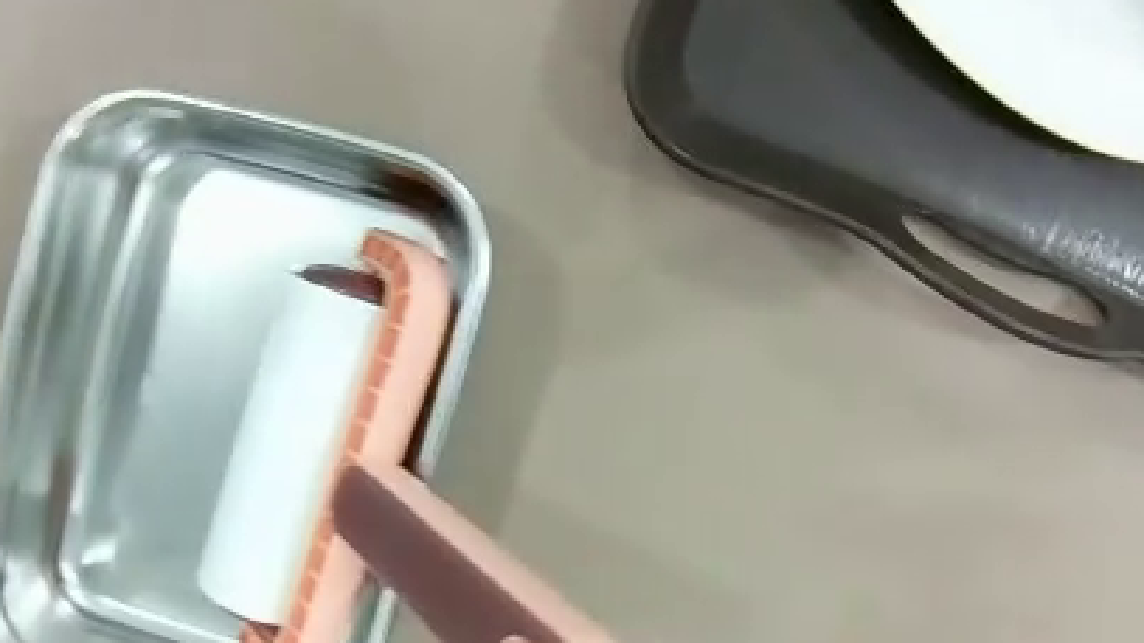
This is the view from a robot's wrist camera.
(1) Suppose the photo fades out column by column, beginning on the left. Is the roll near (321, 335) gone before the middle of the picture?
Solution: yes
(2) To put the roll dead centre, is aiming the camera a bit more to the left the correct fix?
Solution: yes
